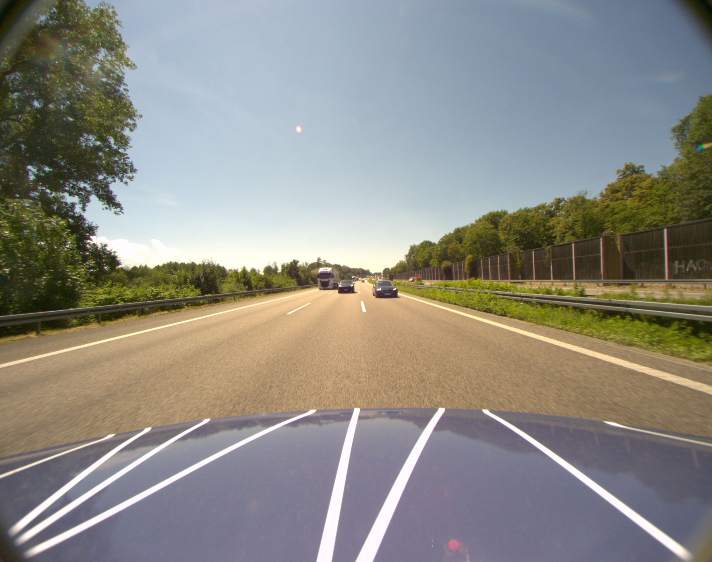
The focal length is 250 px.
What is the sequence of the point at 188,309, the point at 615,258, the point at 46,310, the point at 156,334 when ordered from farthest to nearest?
the point at 615,258
the point at 188,309
the point at 46,310
the point at 156,334

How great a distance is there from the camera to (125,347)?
22.5 ft

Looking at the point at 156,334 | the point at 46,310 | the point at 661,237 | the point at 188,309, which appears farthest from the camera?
the point at 661,237

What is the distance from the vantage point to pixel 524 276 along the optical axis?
4144 cm

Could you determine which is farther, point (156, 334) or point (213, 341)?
point (156, 334)

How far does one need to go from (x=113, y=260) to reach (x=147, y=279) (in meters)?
20.0

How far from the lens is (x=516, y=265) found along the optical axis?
4248 cm

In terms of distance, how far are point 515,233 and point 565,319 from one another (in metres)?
64.3

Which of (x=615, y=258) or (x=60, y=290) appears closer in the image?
(x=60, y=290)

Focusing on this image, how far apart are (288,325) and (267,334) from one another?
176cm

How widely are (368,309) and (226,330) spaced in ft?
23.6

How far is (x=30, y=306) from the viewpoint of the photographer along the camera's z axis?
9.92m

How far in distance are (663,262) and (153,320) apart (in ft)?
127

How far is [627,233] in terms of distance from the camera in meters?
25.4

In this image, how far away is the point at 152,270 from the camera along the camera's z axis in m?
18.2

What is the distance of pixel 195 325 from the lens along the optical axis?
10.1 m

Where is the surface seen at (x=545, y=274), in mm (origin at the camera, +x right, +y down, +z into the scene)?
(27138, -1374, 36037)

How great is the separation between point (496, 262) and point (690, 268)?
27.7m

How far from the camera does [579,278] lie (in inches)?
1177

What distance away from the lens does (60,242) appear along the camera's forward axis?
443 inches

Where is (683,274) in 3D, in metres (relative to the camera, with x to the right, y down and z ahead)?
(27.31, -0.75, 20.96)

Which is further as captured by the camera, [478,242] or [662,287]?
[478,242]

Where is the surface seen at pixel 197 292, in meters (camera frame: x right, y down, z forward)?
(-11.95, 0.65, 18.64)
